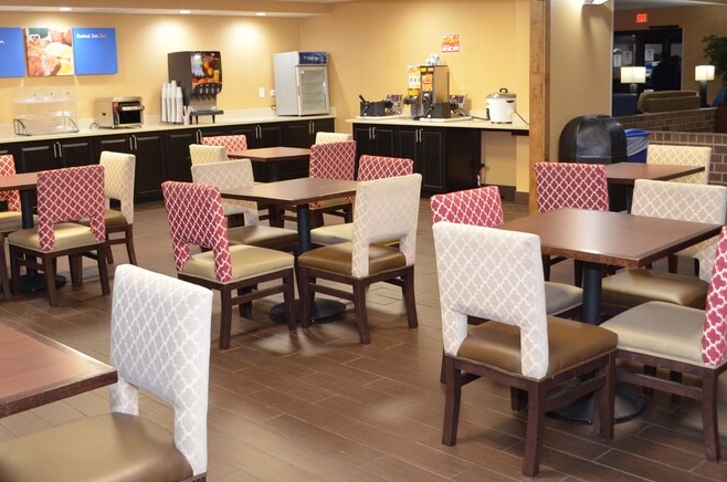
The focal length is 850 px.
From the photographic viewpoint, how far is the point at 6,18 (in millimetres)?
9965

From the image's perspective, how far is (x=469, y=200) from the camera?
176 inches

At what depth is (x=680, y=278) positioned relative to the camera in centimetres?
437

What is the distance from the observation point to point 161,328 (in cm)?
249

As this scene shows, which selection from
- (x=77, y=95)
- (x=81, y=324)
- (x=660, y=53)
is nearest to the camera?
(x=81, y=324)

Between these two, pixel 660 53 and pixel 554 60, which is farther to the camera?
pixel 660 53

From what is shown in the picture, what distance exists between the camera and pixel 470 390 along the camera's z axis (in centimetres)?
426

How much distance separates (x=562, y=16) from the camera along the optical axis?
891 cm

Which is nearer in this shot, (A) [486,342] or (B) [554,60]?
(A) [486,342]

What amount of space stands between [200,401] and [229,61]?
33.1 feet

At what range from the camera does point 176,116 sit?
431 inches

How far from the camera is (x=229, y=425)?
3946 mm

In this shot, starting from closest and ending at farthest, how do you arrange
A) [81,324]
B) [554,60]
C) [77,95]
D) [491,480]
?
[491,480]
[81,324]
[554,60]
[77,95]

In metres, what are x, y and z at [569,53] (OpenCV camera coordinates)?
(2.23, -2.02, 9.06)

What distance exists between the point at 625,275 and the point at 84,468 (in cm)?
305

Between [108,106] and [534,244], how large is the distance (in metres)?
8.57

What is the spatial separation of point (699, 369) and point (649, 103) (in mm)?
9902

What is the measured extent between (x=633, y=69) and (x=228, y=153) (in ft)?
32.0

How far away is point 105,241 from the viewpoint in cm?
632

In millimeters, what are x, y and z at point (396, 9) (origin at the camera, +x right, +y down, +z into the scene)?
(443, -3146, 11379)

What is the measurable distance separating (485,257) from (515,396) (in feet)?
3.20

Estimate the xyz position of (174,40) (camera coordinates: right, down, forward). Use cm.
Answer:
(-258, -273, 1144)

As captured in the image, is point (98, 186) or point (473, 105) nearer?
point (98, 186)
